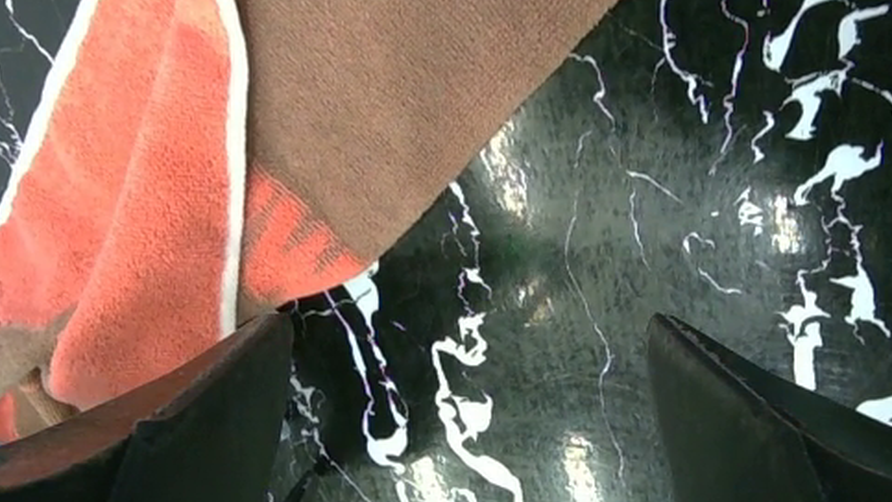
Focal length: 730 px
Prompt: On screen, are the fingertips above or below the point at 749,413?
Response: Above.

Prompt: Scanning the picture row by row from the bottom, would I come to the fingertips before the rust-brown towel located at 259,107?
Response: Yes.

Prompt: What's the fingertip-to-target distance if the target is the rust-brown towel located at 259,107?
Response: Roughly 120 mm.

